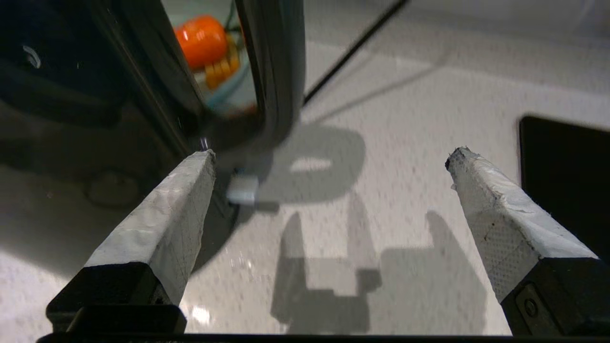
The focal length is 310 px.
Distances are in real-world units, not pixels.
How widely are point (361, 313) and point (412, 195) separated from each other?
0.106m

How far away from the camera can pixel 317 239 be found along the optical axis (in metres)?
0.239

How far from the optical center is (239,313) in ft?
0.691

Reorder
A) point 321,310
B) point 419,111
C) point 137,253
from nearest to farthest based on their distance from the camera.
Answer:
point 137,253
point 321,310
point 419,111

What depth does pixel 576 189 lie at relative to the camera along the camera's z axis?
25.4cm

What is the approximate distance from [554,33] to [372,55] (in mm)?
165

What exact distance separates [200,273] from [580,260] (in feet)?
0.716

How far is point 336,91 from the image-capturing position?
332 millimetres

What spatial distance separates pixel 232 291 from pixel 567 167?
0.296 meters

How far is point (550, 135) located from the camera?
0.281 m

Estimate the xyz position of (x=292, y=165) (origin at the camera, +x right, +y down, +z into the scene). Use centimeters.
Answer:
(-1.2, -1.0, 28.0)

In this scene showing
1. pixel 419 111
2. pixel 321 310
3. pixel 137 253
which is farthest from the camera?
pixel 419 111

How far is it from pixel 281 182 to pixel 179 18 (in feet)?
0.795

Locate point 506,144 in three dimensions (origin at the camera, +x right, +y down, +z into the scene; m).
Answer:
(0.184, -0.029, 0.281)

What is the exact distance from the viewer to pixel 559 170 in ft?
0.866

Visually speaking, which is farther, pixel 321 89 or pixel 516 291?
pixel 321 89

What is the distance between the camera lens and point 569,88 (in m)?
0.298

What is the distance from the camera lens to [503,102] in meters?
0.304

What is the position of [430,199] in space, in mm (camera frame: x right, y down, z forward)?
(103, 20, 256)

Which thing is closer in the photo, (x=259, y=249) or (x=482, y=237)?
(x=482, y=237)

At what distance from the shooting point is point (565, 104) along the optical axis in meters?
0.297

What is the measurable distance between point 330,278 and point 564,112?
0.277m

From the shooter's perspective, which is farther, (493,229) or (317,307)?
(317,307)
